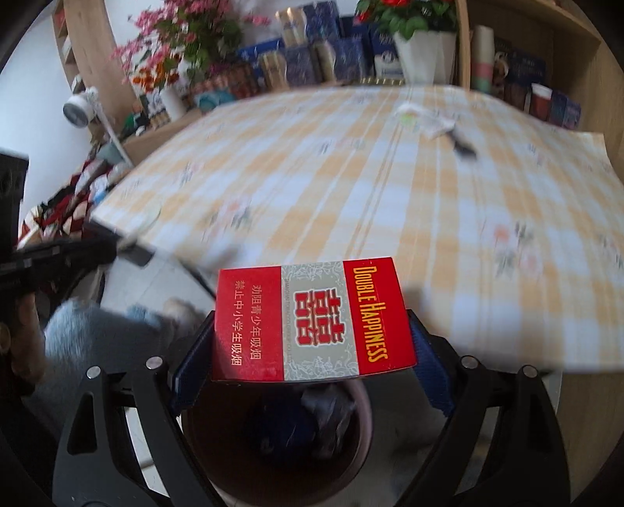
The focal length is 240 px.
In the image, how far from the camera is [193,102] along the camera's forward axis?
106.1 centimetres

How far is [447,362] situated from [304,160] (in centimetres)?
26.8

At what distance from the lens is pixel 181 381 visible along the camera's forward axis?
64mm

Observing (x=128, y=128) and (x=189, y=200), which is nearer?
(x=189, y=200)

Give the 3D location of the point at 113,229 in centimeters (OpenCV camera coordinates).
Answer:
(-33.1, -3.3, 29.9)

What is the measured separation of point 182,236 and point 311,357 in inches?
8.37

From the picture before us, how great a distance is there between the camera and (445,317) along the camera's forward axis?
0.132 m

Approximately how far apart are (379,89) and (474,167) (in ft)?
1.249

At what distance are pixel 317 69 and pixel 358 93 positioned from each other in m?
0.356

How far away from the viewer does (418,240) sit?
17.5cm

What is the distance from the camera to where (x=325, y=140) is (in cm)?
31.1

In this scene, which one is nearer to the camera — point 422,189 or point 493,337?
point 493,337

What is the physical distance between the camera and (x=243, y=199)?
25.3 cm

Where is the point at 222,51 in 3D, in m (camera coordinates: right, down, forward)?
(-0.429, -0.948, 0.796)

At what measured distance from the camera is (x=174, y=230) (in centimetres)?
24.8

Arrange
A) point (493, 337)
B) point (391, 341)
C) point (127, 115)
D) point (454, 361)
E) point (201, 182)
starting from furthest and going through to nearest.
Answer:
point (127, 115) → point (201, 182) → point (493, 337) → point (391, 341) → point (454, 361)

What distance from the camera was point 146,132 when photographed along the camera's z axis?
3.622 feet
